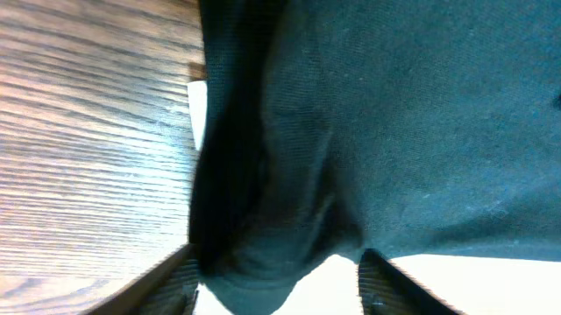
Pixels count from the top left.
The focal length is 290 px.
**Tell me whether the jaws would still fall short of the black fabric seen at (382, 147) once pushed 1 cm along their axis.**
Yes.

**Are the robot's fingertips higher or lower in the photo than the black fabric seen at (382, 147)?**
Lower.

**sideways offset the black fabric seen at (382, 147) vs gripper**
Right by 1.5 in.

